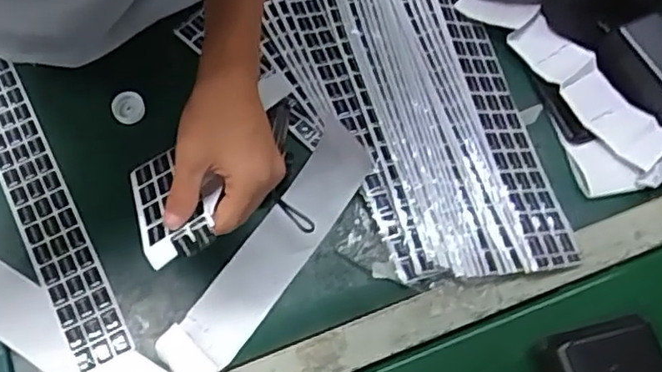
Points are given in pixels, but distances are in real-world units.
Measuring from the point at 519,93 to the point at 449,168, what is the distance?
0.127 m

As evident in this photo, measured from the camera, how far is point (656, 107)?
63.4 cm

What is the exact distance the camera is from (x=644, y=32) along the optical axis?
0.632m

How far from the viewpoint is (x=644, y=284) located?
3.527 feet

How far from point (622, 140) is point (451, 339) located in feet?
0.883

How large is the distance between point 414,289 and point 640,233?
22.8cm

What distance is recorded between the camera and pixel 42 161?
0.586 metres

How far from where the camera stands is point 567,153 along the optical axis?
64.9 centimetres

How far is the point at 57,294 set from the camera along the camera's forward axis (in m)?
0.542

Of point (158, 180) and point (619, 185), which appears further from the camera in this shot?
point (619, 185)

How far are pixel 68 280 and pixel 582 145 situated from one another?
0.515 m

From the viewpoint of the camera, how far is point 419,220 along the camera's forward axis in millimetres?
590

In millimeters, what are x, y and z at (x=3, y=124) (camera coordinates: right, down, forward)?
(-338, -63, 598)

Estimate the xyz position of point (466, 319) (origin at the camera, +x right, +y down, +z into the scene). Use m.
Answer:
(0.119, 0.120, 0.574)

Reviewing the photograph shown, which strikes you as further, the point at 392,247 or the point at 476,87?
the point at 476,87

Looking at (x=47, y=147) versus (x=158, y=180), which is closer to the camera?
(x=158, y=180)

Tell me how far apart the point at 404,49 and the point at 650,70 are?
0.229m

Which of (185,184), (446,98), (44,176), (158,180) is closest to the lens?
(185,184)

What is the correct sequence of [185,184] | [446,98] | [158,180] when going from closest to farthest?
[185,184] < [158,180] < [446,98]

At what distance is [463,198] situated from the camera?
0.604 metres

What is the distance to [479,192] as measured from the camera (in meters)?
0.609

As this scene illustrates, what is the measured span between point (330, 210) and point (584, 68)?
0.304 meters

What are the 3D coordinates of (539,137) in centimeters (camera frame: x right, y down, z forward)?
(20.7, -5.0, 65.5)
